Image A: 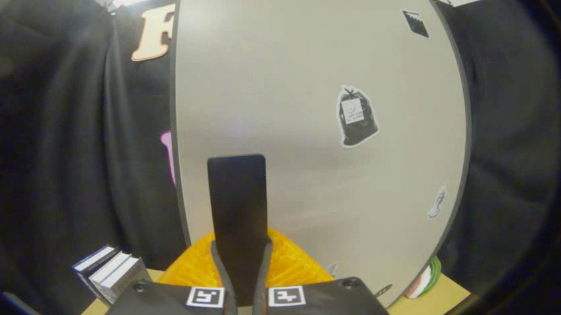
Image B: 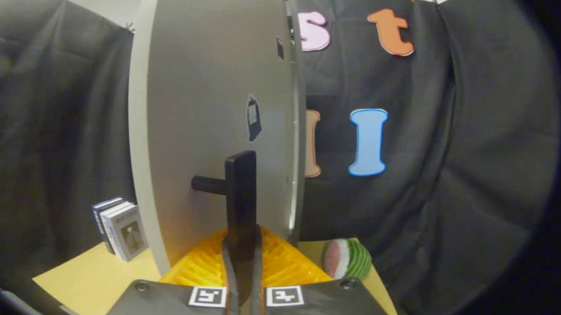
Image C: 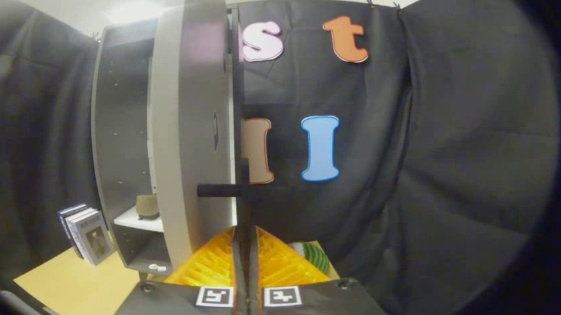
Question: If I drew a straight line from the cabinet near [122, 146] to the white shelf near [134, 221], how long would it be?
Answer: 246 mm

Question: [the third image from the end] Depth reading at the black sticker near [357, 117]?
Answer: 163 mm

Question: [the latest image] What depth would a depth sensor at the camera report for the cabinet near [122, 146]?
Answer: 497 mm

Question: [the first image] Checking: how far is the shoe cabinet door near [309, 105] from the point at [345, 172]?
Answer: 65 mm

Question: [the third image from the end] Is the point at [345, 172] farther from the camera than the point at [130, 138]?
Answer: no

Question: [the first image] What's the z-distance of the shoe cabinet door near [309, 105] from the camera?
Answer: 155 mm

